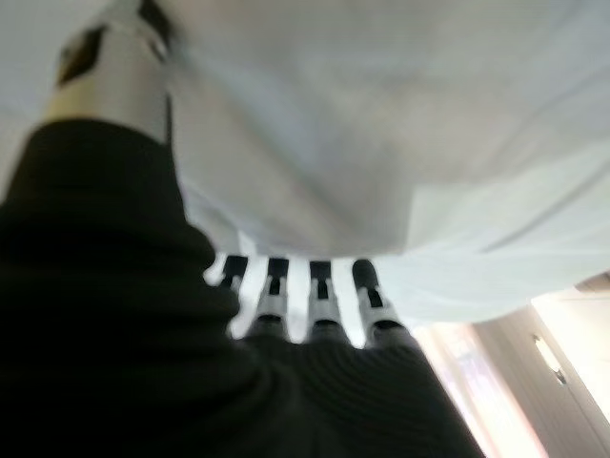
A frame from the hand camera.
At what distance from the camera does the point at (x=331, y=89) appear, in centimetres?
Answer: 11.1 centimetres
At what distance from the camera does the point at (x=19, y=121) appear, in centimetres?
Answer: 11.3 centimetres
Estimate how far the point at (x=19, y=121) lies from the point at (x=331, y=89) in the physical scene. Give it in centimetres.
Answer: 11.4 centimetres
